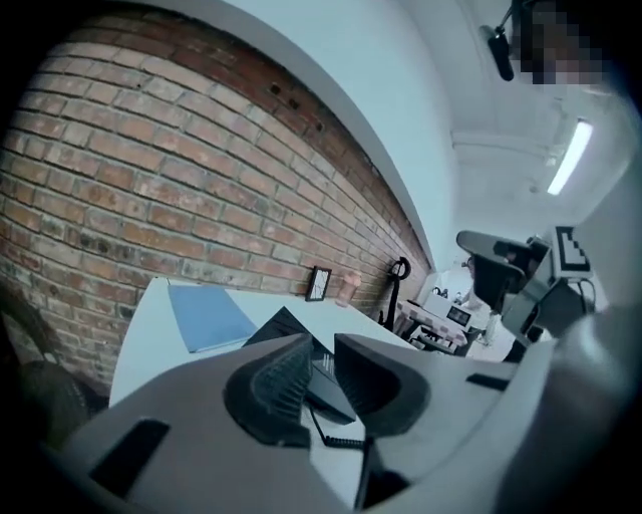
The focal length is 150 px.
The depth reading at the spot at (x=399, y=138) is 51.2 cm.
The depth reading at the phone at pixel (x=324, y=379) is 18.9 cm.
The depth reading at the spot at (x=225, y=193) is 33.8 cm.
